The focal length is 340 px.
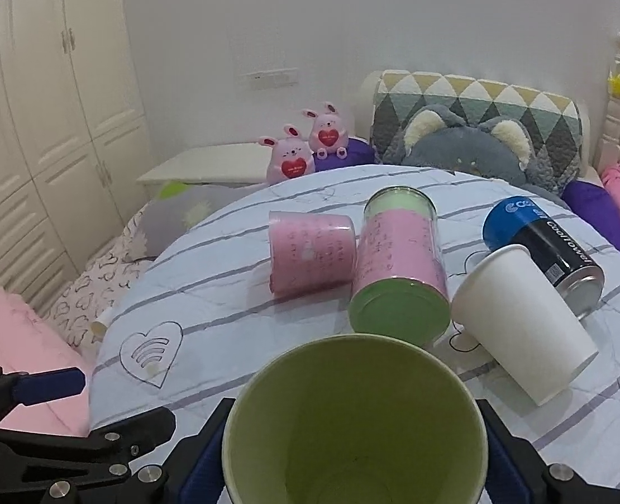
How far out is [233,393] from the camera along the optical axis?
0.700 feet

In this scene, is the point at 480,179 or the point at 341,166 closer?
the point at 480,179

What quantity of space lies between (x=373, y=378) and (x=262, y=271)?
21.5 centimetres

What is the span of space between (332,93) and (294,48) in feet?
0.83

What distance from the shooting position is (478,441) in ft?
0.26

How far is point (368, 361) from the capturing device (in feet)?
0.38

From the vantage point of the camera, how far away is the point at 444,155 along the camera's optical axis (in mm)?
851

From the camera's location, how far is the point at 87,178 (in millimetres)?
1556

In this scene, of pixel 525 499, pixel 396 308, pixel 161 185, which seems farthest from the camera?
pixel 161 185

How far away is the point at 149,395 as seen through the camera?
21.8 cm

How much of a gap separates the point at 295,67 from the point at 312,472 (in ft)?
4.70

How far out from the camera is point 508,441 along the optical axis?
0.07 meters

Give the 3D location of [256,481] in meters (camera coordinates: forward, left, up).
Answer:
(0.093, 0.020, -0.073)

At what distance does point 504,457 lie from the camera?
6.8 centimetres

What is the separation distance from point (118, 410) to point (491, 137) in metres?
0.96

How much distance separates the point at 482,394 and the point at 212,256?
0.28 m

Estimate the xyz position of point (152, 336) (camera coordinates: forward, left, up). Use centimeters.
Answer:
(26.9, 13.7, -6.6)

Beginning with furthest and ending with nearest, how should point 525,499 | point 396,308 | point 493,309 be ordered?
1. point 396,308
2. point 493,309
3. point 525,499

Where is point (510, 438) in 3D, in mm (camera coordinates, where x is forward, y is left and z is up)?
(74, -56, -50)

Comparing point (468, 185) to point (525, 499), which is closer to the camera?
point (525, 499)

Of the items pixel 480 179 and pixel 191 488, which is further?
pixel 480 179

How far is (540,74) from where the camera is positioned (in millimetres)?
843

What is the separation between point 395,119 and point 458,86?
0.23 metres
